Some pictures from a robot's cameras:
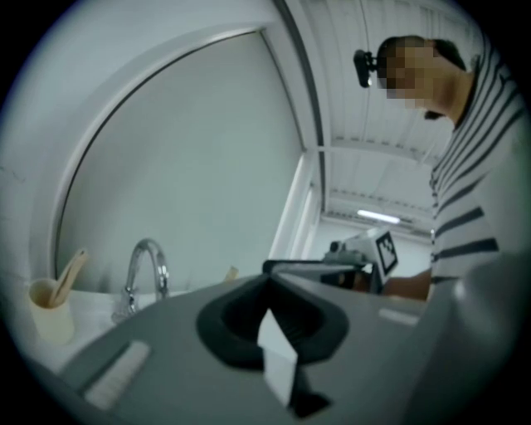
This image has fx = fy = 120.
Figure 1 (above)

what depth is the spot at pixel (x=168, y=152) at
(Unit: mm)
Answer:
353 mm
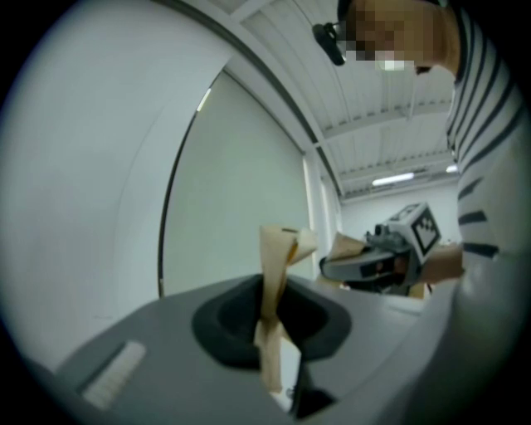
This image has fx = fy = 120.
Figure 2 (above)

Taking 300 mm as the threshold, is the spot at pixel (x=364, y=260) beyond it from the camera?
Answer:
no
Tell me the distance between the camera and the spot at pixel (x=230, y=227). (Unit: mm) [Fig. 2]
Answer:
556 mm
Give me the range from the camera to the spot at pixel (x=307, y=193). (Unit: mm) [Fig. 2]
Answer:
1605 mm
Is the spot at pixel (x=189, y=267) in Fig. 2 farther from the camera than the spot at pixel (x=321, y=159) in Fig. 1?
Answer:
no
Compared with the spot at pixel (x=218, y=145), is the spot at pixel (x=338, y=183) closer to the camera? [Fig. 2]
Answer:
no
